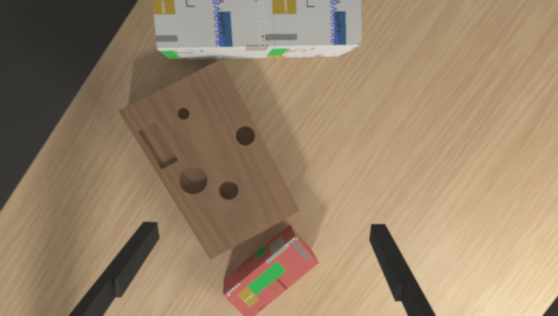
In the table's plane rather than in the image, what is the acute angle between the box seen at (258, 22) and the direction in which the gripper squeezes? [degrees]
3°
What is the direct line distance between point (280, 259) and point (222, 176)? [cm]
14 cm
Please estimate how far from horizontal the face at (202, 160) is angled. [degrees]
0°
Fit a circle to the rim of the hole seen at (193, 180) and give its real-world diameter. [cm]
3 cm
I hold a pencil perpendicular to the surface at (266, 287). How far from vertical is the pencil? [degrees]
0°
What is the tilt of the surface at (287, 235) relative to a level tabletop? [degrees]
90°
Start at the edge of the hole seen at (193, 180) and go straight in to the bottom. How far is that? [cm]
1 cm
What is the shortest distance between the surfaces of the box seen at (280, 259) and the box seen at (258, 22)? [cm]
24 cm
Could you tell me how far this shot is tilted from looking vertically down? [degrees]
13°
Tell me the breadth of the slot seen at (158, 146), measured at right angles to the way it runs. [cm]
2 cm
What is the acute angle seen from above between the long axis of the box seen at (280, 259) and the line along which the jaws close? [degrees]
39°
